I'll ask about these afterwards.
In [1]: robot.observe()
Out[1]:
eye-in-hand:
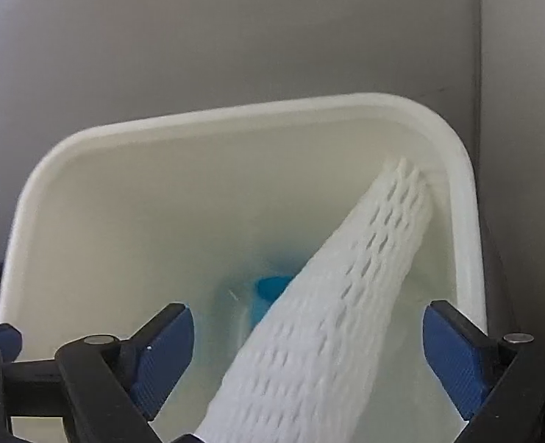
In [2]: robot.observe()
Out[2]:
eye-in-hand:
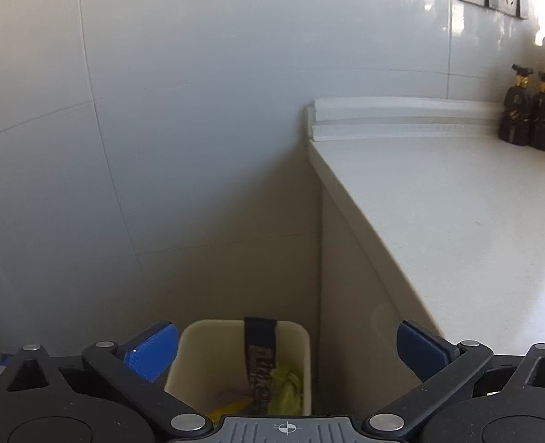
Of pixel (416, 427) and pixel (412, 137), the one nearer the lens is pixel (416, 427).
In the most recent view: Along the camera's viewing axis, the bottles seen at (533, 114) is 488 millimeters out.
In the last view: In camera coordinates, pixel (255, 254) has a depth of 617 millimeters.
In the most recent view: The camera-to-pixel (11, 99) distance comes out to 409 millimeters.
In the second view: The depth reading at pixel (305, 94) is 496 millimeters.
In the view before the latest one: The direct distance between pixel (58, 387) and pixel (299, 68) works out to 274 millimeters.
